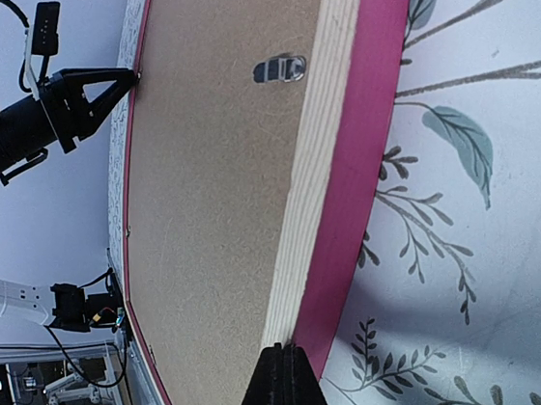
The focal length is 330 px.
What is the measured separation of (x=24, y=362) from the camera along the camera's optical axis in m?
0.667

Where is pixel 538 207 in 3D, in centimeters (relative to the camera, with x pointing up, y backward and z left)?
(-0.2, -5.2, -5.4)

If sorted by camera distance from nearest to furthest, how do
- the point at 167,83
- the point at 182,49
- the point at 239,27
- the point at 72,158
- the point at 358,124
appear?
the point at 358,124, the point at 239,27, the point at 182,49, the point at 167,83, the point at 72,158

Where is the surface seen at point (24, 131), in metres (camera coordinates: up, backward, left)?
(0.065, -0.250, 0.235)

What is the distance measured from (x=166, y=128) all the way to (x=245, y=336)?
16.1 cm

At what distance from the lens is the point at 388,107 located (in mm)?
82

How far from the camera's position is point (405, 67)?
3.06 inches

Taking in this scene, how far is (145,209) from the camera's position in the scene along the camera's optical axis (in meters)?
0.294

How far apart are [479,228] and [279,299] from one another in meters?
0.060

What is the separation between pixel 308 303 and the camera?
0.092 meters

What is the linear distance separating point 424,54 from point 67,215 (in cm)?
82.6

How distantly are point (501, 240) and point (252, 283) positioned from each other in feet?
0.318

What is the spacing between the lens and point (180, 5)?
0.221 m

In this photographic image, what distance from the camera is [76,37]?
0.611 meters

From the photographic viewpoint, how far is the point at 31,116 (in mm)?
251

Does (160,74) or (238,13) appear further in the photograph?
(160,74)

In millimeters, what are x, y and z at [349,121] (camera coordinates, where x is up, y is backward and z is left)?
(21, -81, -20)

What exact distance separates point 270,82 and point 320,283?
0.076 m

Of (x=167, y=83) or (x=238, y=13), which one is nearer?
(x=238, y=13)

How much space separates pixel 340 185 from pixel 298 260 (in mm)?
24

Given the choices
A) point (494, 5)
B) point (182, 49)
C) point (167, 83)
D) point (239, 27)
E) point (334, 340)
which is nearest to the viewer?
point (494, 5)

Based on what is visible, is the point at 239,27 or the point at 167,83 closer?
the point at 239,27

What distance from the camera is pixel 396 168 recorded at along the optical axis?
0.083m
